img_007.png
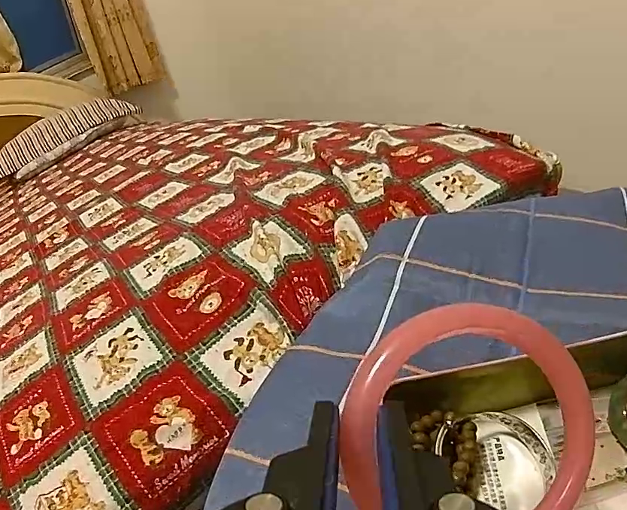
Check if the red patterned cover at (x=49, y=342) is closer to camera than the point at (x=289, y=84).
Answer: yes
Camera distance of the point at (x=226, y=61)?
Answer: 2.39 m
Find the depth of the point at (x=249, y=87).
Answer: 2.36 m
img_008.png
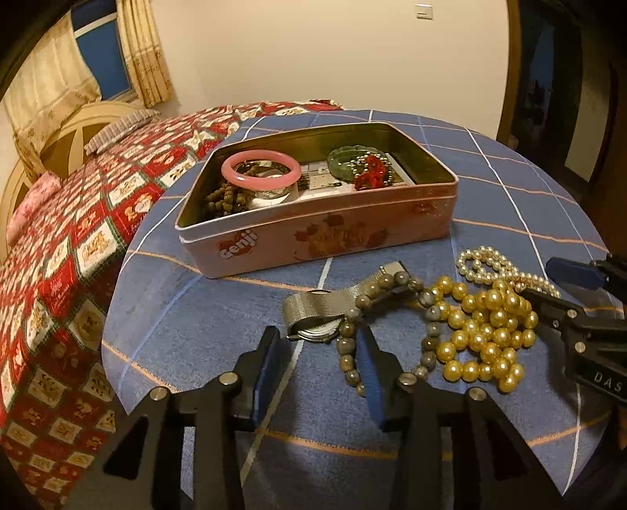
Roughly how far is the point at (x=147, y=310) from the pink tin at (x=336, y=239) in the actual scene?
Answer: 0.14 m
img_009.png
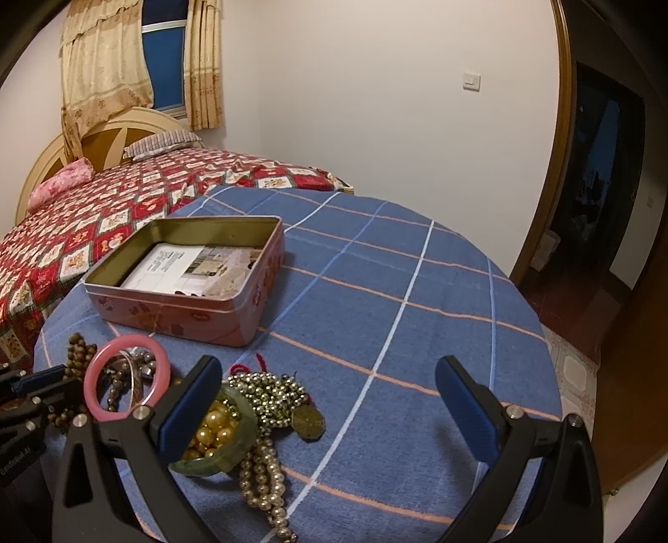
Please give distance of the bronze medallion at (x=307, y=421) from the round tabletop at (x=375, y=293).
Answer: 0.15 m
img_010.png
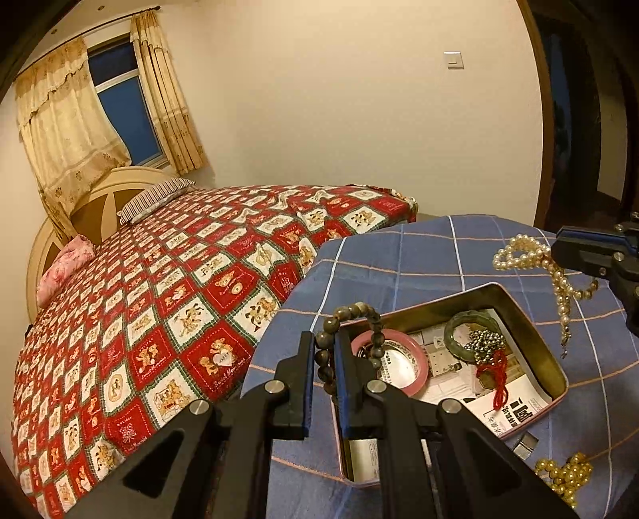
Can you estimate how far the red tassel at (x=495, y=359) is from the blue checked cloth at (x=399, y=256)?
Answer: 0.22 m
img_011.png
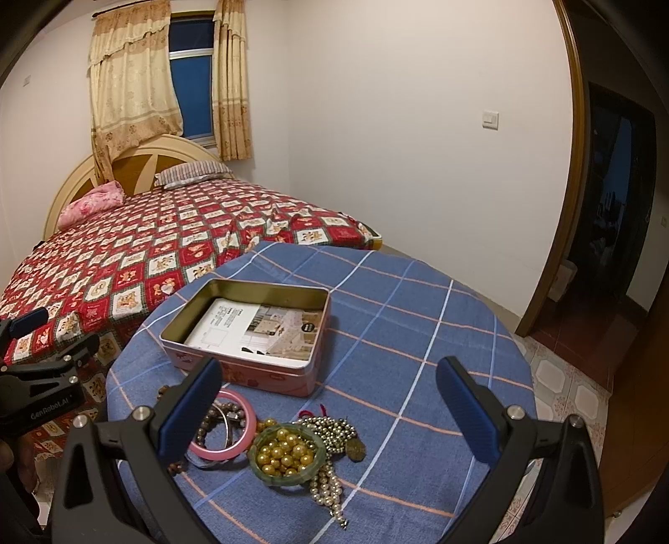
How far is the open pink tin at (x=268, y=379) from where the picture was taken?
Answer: 0.26 m
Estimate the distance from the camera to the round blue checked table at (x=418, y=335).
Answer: 0.34 m
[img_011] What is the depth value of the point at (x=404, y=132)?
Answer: 1.31 m
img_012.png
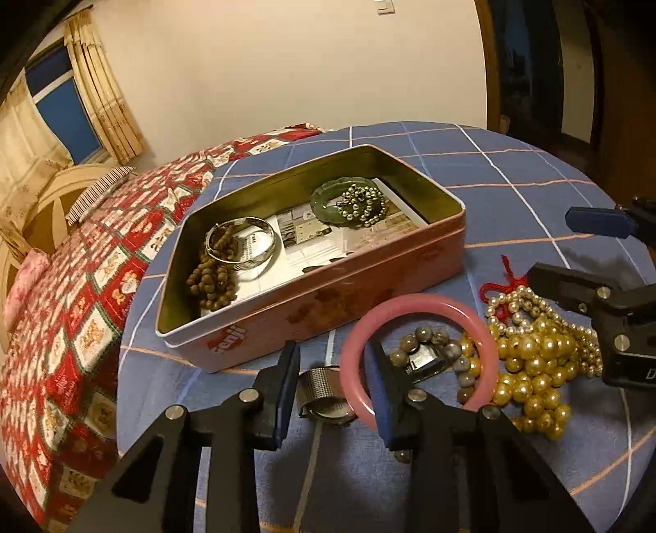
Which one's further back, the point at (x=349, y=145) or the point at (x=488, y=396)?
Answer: the point at (x=349, y=145)
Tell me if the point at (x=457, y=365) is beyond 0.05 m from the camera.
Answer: yes
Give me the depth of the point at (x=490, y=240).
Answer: 0.17 m
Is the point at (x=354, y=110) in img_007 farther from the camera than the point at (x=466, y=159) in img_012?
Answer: yes
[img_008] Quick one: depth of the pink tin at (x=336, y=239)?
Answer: 0.16 m
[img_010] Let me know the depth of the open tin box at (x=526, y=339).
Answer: 0.18 m
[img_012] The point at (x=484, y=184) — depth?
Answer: 0.22 m
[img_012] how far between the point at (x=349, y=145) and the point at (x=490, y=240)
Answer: 0.27 m
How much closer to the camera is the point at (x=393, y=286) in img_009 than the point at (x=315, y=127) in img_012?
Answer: 0.31 m
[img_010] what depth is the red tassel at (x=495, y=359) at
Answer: 0.17 m
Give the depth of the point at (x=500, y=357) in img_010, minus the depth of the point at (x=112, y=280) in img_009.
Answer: -0.05 m
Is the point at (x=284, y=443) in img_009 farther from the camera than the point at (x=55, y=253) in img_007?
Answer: no
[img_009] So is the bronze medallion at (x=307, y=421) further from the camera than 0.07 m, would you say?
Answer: yes
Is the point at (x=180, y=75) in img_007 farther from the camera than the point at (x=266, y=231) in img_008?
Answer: yes
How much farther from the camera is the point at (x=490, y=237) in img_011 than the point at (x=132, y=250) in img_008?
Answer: 0.95 m
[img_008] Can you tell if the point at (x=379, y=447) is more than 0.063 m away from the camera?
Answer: yes
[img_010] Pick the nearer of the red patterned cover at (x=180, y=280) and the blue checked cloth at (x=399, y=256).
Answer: the blue checked cloth
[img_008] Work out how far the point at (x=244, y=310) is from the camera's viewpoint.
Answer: 0.14 m
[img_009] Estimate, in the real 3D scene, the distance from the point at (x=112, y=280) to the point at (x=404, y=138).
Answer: 1.46 m
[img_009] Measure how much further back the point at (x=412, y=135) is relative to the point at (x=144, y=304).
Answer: 1.00 m
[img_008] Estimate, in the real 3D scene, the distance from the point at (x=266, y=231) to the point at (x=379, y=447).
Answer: 0.13 m
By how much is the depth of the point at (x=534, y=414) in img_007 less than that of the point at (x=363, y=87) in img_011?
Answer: 1.16 m
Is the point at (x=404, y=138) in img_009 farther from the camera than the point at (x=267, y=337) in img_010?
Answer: yes
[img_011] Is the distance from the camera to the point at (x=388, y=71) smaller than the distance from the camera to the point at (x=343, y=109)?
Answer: yes
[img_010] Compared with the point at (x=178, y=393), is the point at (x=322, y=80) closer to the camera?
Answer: no
